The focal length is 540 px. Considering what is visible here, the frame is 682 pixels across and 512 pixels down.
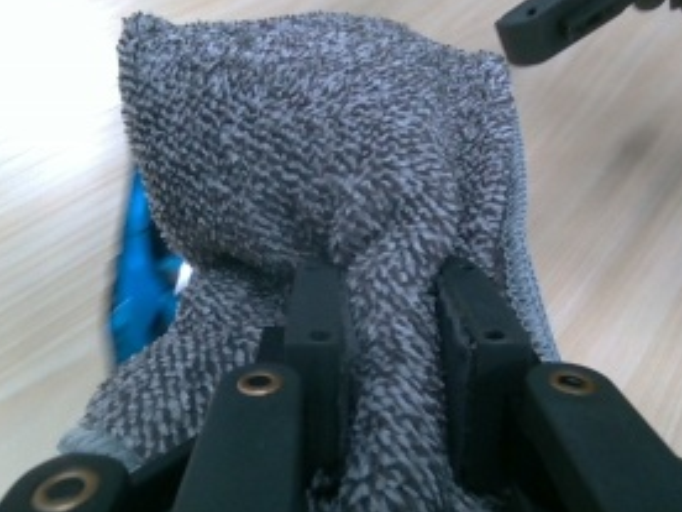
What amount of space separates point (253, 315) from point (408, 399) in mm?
38

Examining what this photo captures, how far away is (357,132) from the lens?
8.6 cm

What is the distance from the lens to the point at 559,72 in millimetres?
329

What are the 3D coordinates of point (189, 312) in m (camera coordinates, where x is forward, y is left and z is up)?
(0.101, 0.029, -0.011)

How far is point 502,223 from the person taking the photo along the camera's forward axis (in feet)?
0.308

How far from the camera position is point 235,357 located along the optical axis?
95mm

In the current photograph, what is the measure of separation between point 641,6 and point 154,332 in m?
0.188

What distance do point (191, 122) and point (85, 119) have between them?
0.610 feet

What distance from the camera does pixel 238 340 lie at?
97 mm

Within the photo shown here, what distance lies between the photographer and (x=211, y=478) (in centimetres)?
5.0

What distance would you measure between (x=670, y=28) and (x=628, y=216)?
0.212 metres

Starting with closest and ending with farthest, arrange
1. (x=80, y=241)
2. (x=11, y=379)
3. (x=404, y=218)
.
(x=404, y=218) < (x=11, y=379) < (x=80, y=241)

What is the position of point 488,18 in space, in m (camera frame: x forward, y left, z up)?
(0.353, -0.096, 0.155)

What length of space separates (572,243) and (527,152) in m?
0.060

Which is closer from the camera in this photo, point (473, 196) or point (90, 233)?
point (473, 196)

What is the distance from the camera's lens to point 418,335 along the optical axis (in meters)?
0.075

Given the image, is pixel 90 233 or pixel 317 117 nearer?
pixel 317 117

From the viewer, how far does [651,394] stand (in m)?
0.205

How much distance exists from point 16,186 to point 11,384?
0.290 feet

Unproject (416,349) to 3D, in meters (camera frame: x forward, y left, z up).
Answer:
(0.074, -0.010, -0.013)

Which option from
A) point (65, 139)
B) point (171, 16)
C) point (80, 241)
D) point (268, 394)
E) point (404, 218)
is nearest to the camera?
point (268, 394)

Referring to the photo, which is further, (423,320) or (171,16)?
(171,16)

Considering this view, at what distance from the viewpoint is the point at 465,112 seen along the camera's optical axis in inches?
3.97
